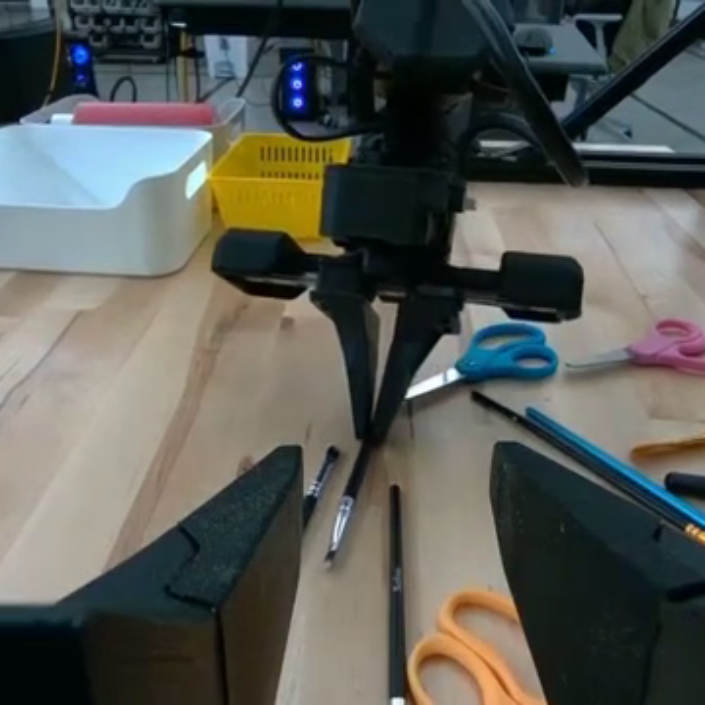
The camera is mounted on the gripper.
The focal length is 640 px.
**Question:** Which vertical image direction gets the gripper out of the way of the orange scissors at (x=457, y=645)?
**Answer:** up

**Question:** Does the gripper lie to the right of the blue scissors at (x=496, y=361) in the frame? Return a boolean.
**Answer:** false

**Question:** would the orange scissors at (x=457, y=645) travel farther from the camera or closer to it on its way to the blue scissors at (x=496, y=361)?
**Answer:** farther

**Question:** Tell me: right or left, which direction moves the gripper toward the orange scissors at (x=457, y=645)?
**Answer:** right

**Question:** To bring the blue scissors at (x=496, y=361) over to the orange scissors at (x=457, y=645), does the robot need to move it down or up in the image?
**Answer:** down

